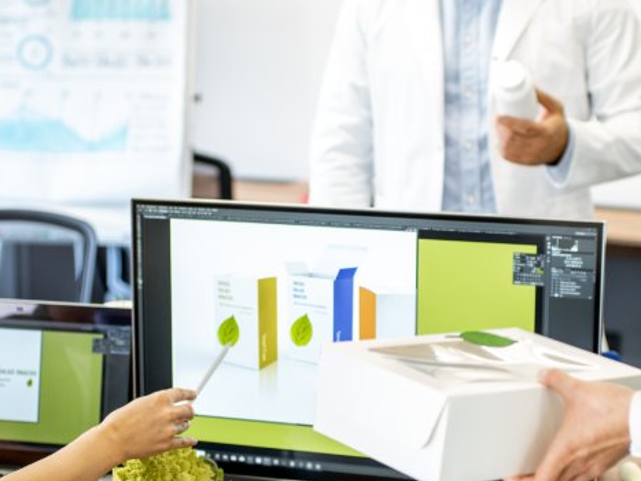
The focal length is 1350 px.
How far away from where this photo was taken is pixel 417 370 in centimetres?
133

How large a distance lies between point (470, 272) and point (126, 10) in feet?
9.04

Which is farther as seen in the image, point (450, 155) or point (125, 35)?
point (125, 35)

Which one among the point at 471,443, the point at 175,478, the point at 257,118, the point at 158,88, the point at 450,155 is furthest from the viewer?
the point at 257,118

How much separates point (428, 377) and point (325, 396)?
0.17 m

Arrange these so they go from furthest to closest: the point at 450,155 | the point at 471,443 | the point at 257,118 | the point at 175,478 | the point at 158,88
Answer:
1. the point at 257,118
2. the point at 158,88
3. the point at 450,155
4. the point at 175,478
5. the point at 471,443

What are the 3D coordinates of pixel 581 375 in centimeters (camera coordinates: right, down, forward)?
(25, 13, 130)

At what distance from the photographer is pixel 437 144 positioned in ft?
10.1

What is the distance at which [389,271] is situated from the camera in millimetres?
1706

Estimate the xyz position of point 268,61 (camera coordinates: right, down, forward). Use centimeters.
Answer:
(-19, -66, 499)

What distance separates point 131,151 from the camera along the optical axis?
4.20 metres

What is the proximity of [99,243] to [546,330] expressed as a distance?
2627 mm

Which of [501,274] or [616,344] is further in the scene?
[616,344]

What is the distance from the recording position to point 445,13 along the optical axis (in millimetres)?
3164

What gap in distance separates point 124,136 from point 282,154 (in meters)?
0.96

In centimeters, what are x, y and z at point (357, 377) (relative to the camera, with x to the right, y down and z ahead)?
(4, 14, 137)

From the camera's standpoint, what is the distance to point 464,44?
10.3 feet

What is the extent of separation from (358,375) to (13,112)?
3.09 m

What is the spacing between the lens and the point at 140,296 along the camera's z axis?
1789mm

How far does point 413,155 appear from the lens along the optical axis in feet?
10.2

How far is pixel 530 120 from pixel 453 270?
0.91m

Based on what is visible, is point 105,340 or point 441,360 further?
point 105,340

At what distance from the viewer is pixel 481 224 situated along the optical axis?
167 cm
